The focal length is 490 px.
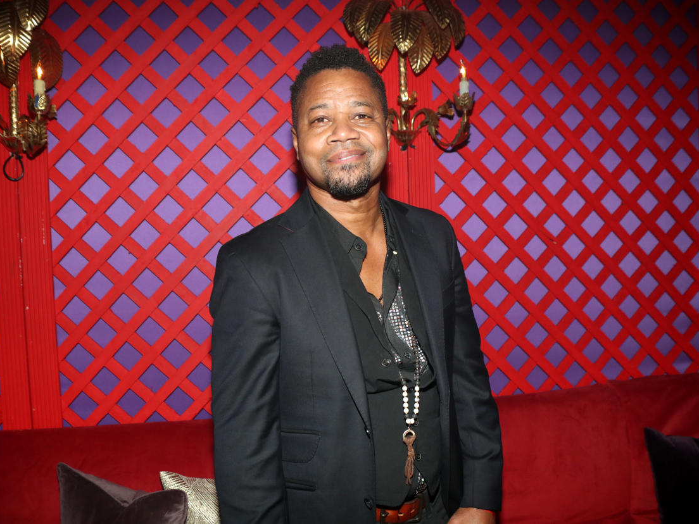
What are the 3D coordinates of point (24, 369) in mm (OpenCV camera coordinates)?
(-977, 322, 1492)

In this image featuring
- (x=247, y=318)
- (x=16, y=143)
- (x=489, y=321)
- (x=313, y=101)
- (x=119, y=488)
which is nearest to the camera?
(x=247, y=318)

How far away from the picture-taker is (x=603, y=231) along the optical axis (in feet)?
5.89

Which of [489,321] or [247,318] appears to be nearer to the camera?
[247,318]

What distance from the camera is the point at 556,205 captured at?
5.74 feet

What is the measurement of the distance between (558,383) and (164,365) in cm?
138

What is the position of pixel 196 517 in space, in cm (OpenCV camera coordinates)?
(-34, 58, 111)

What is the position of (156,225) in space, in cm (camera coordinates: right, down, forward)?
(-59, -11, 153)

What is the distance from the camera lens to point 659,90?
6.04 feet

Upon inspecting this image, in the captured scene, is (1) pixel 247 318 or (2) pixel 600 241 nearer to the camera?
(1) pixel 247 318

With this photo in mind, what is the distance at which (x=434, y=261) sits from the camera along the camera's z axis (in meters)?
0.98

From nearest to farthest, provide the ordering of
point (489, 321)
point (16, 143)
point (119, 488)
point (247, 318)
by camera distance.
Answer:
1. point (247, 318)
2. point (119, 488)
3. point (16, 143)
4. point (489, 321)

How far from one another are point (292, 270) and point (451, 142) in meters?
1.00

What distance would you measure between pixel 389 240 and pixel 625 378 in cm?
137

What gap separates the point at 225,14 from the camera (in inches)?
60.5

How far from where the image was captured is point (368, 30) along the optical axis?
1.55 meters

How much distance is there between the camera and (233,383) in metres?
0.79

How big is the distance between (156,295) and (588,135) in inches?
63.0

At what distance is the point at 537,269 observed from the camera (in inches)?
69.1

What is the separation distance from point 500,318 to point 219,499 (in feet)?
3.96

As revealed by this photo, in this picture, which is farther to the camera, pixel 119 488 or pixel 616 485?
pixel 616 485

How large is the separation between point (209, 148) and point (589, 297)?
1.43 metres

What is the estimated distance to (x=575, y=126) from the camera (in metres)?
1.77
